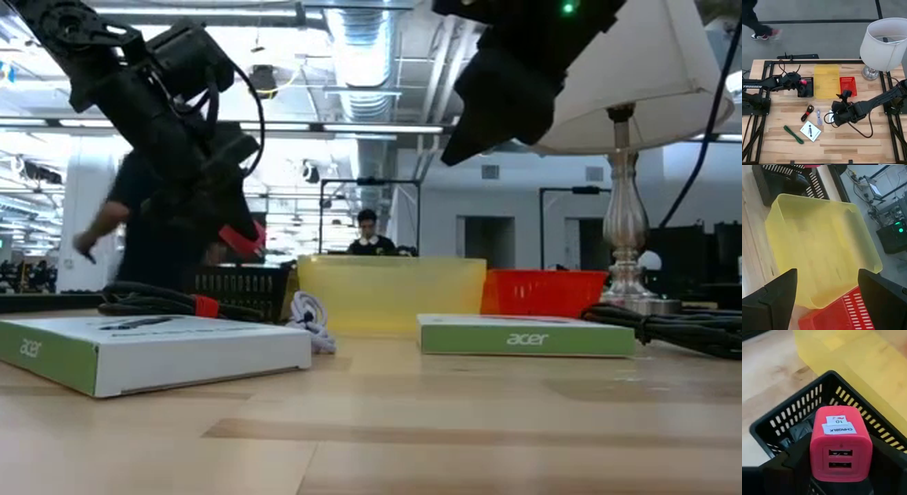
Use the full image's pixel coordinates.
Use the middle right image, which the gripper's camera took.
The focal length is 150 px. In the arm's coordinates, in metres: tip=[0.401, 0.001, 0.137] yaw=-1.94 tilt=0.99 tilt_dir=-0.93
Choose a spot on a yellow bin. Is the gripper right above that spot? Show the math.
Yellow bin: at (823, 247)
Where the gripper would land: (754, 295)
Offset right in the image ≈ 0.145 m
Offset up in the image ≈ 0.121 m
Image right, in the arm's axes = (cos(yaw), sin(yaw)) = (cos(-1.94), sin(-1.94)) = (-0.361, -0.933)
Image up, in the arm's axes = (-sin(yaw), cos(yaw)) = (0.933, -0.361)
Move = offset right × image right + offset up × image up = 0.145 × (-0.361, -0.933) + 0.121 × (0.933, -0.361) = (0.061, -0.179) m
Target = tip + move = (0.401, 0.001) + (0.061, -0.179) = (0.462, -0.178) m
Distance to move = √(0.061² + (-0.179)²) = 0.189 m
Lined up (within 0.02 m)? 0.189 ≥ 0.02, so no
